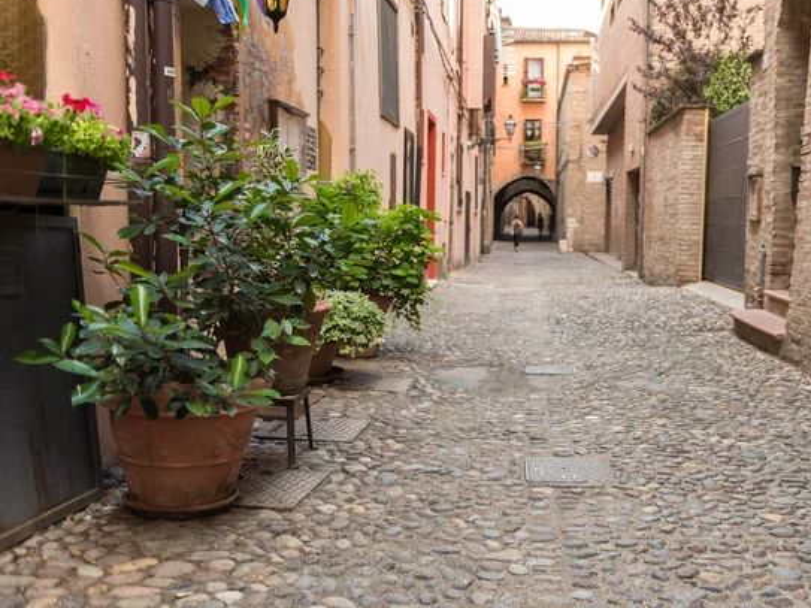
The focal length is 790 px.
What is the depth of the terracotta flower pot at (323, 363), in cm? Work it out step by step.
Edges: (328, 342), (314, 379)
Actual size ≈ 26.8 cm
Size in the image = √((328 - 314)² + (379 - 342)²) = 40 px
Depth = focal length · actual size / size in the image = 790 · 26.8 / 40 = 529.3 cm
